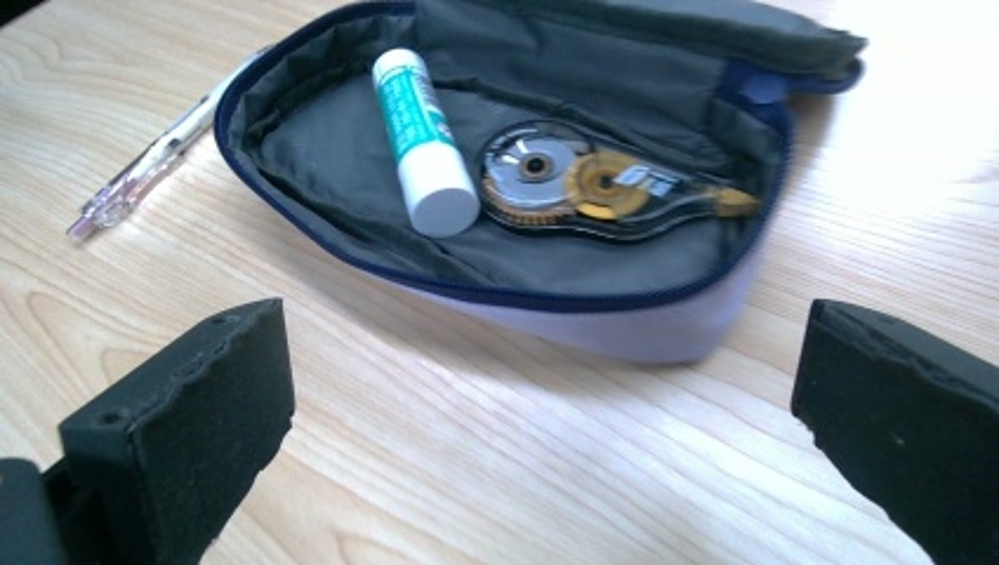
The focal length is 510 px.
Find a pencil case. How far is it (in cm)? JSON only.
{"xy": [667, 76], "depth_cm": 19.3}
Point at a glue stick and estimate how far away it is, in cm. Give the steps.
Pixel: (441, 201)
Endpoints: (395, 152), (448, 134)
Size in pixels = sqrt((448 - 395)^2 + (152 - 134)^2) = 56 px
Real size ≈ 2.2 cm
Distance = focal length * real size / size in pixels = 510 * 2.2 / 56 = 20.0 cm
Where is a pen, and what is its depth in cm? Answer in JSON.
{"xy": [126, 189], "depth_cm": 24.1}
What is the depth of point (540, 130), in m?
0.20
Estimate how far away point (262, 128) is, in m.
0.23
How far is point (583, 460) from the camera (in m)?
0.15
